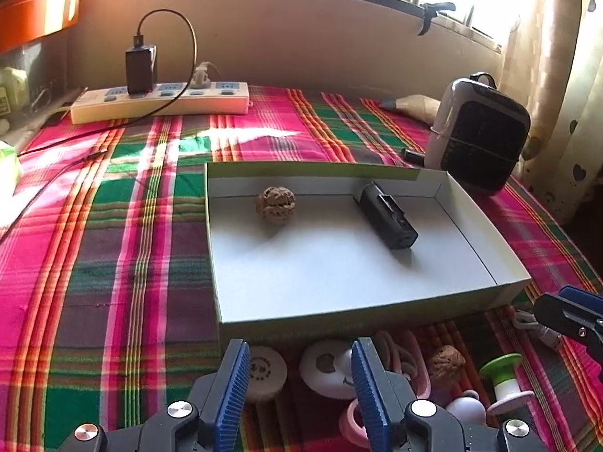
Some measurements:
Determine the physical width of the walnut at (274, 203). Reply in plain English.
Answer:
2.9 cm
Distance between the white power strip at (222, 97) and the walnut at (274, 203) please
Reply in plain English.
Answer:
I get 23.9 cm.
